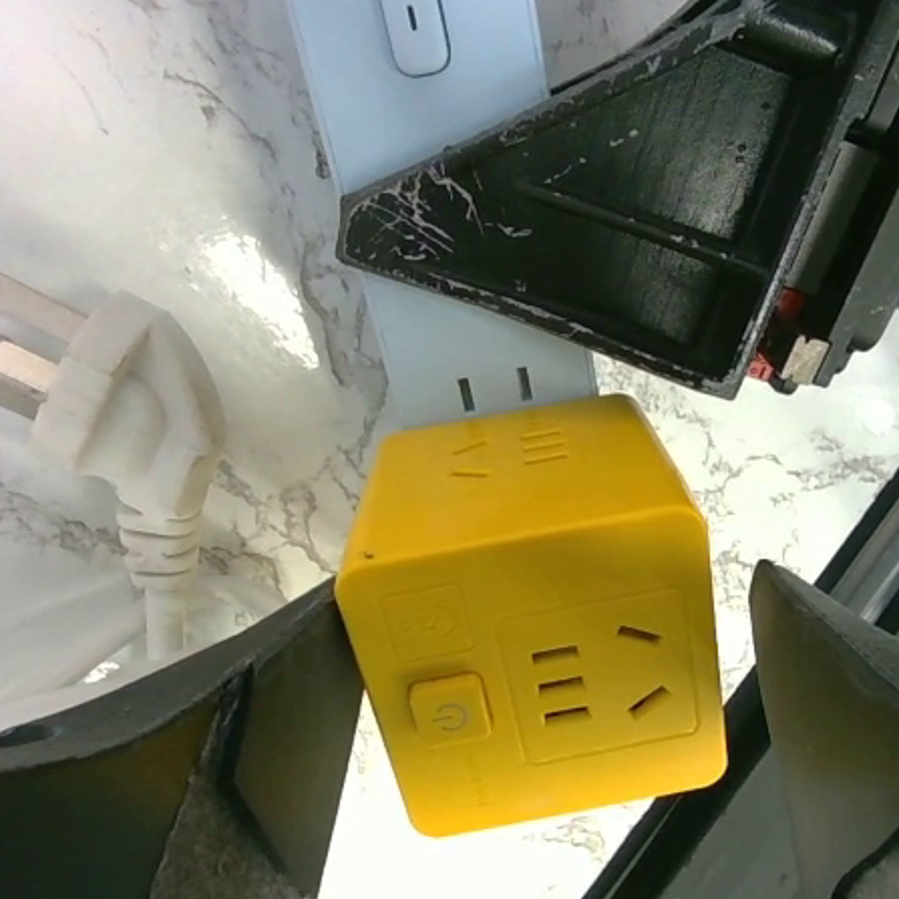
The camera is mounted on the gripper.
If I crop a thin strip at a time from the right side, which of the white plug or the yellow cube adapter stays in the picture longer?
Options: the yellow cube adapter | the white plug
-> the white plug
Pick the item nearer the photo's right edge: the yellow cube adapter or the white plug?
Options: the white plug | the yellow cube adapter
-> the yellow cube adapter
